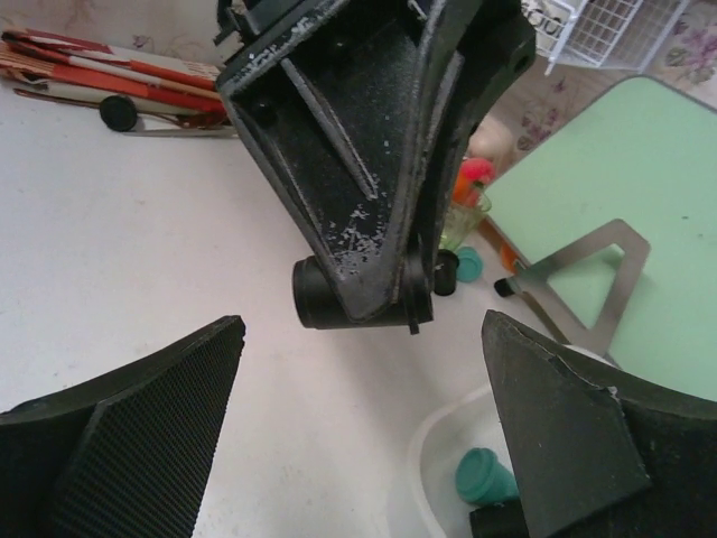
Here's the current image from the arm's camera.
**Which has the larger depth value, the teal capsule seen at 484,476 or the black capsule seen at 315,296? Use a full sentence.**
Comparing how far the teal capsule seen at 484,476 and the black capsule seen at 315,296 are from the camera, the farther is the teal capsule.

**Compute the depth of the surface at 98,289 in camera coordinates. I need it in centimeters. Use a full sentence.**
The surface at 98,289 is at a depth of 32 cm.

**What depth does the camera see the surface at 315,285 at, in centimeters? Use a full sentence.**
The range from the camera to the surface at 315,285 is 14 cm.

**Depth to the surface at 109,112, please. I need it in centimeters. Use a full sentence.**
The depth of the surface at 109,112 is 45 cm.

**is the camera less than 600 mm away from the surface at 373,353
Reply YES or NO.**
YES.

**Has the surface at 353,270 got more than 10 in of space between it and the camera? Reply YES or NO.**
NO.

